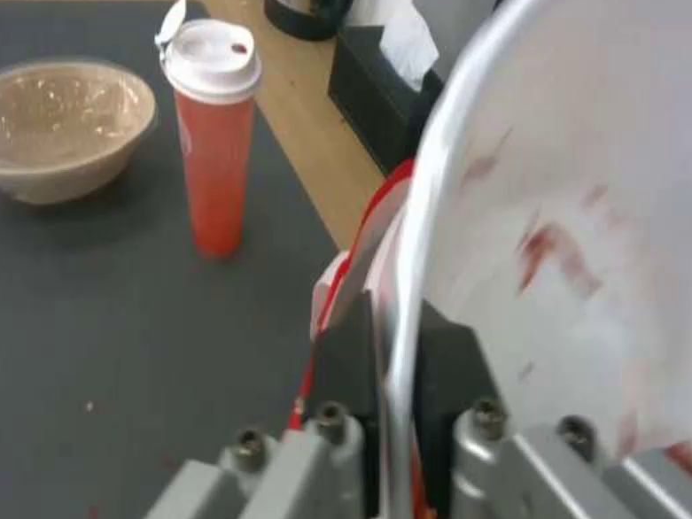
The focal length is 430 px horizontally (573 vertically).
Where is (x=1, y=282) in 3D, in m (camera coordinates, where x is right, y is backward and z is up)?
(-0.353, -0.441, -0.018)

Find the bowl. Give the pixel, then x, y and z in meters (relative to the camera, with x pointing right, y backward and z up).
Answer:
(602, 183), at (0.113, -0.187, 0.025)

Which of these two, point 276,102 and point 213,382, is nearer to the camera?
point 213,382

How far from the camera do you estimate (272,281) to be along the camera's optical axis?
0.534 metres

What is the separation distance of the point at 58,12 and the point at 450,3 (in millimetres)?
667

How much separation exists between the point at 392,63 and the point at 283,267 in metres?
0.341

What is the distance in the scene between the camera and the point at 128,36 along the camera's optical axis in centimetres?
72.6

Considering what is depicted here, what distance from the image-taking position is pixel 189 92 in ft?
1.286

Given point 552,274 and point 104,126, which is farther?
point 104,126

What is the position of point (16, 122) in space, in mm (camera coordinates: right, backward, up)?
(-388, -512, 121)

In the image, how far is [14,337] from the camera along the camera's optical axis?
16.37 inches

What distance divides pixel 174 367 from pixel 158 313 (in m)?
0.056

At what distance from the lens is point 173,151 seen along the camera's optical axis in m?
0.609

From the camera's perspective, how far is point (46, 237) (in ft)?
1.584

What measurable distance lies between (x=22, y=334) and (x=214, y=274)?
7.52 inches

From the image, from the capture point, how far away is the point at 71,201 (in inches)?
20.41

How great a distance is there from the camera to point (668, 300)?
194mm
